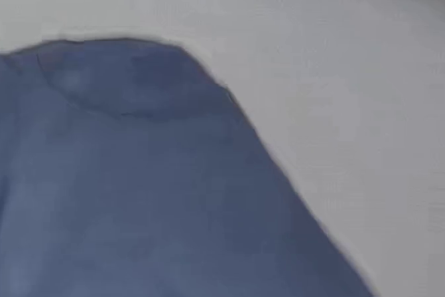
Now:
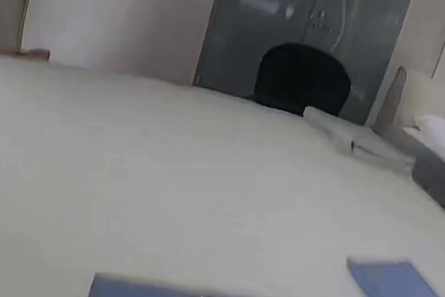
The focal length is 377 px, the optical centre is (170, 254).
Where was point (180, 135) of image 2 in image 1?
[424, 18]
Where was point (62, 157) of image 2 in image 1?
[325, 13]
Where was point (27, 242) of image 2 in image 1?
[363, 102]
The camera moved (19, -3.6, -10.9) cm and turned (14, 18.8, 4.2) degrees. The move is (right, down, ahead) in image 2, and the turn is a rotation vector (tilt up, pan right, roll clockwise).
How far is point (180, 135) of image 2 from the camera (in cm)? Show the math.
Same point in image 1: (424, 18)
Lens distortion: too large to triangulate
Estimated depth ≈ 73.7 cm
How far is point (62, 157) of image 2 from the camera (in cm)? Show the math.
Same point in image 1: (325, 13)
Lens distortion: too large to triangulate
Estimated depth ≈ 54.4 cm
